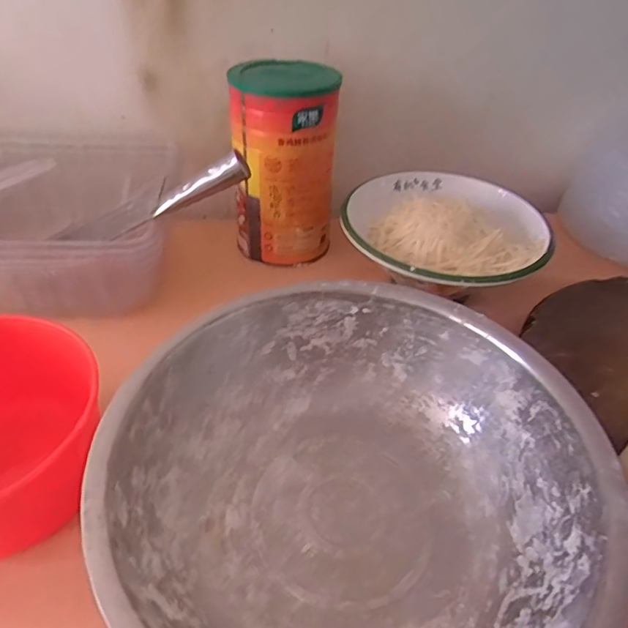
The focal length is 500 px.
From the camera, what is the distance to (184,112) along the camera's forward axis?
2.188 feet

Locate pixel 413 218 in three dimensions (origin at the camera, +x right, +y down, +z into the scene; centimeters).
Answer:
(11.5, -11.0, 57.4)

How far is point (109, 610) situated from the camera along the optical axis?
0.258 m

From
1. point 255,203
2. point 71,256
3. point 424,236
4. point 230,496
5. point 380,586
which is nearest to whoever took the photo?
point 380,586

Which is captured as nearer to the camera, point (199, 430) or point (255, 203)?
point (199, 430)

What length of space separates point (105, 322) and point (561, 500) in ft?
1.565

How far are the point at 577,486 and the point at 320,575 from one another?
194mm

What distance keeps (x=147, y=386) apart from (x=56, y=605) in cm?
16.3

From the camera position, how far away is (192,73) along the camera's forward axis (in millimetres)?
651

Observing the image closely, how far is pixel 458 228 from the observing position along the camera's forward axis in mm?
544

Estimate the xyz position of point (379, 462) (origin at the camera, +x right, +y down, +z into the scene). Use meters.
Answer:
(0.058, 0.133, 0.444)

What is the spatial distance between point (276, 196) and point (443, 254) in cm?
20.5

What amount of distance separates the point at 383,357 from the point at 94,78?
1.691ft

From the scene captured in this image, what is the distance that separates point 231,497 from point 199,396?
8.7 centimetres

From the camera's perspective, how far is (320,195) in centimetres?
61.5

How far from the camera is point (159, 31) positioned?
0.618 metres

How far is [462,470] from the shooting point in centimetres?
43.5

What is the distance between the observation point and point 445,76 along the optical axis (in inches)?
26.61

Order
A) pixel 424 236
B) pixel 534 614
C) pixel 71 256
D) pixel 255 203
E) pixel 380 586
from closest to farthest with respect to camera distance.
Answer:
pixel 534 614 → pixel 380 586 → pixel 71 256 → pixel 424 236 → pixel 255 203

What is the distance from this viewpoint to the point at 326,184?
612 mm

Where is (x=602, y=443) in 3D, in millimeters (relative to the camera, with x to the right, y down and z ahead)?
(196, 88, 338)

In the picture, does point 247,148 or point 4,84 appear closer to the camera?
point 247,148

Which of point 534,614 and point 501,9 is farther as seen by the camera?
point 501,9
